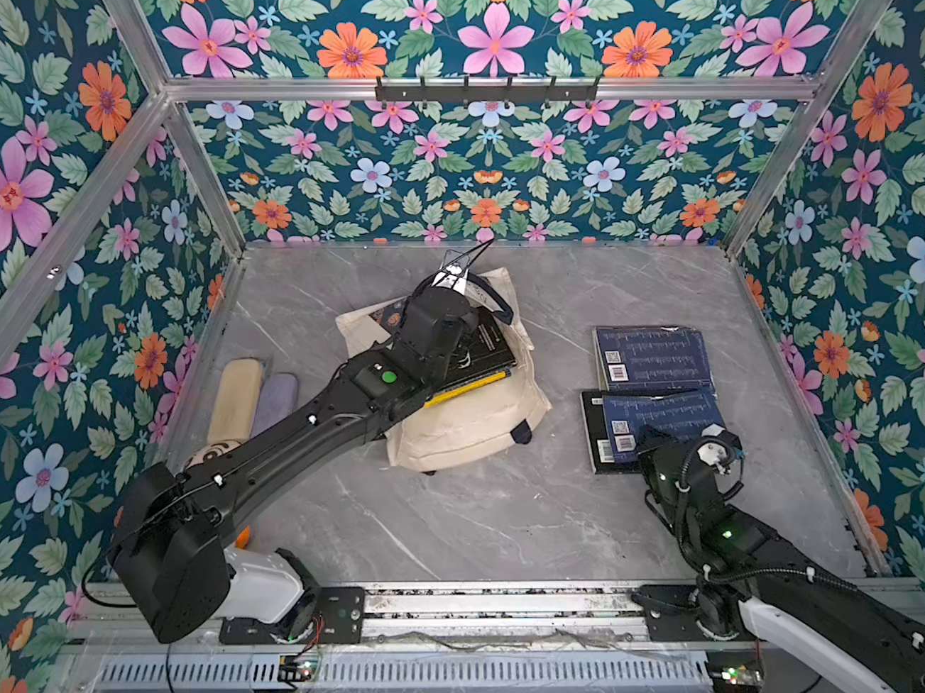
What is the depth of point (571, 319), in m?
1.097
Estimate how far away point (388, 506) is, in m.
0.856
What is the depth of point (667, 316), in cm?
110.3
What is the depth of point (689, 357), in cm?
97.0
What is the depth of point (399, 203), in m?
1.179
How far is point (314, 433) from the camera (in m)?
0.495
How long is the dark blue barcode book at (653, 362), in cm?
21.9
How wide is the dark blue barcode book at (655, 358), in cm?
12.5
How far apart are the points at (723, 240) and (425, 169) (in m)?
0.742
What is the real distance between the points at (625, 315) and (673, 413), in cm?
27.6
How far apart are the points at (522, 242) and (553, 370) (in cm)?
37.2
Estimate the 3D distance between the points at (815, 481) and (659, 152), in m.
0.671
